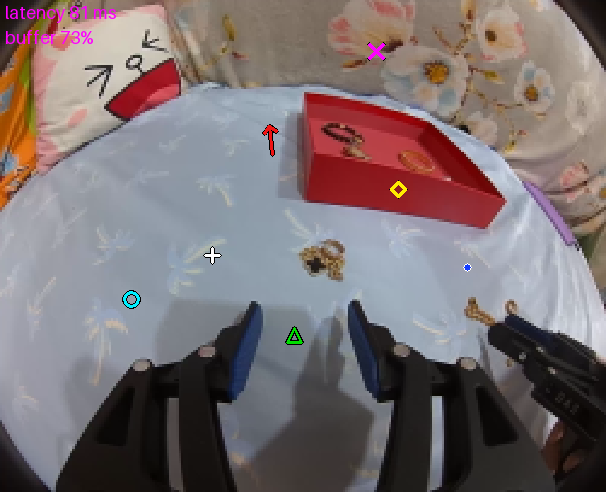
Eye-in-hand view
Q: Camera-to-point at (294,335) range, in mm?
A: About 125 millimeters
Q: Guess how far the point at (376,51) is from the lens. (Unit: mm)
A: About 358 millimeters
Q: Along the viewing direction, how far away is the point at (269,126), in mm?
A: About 307 millimeters
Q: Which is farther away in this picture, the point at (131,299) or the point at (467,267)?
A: The point at (467,267)
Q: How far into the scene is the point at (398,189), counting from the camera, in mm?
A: About 193 millimeters
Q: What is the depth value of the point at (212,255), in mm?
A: About 151 millimeters
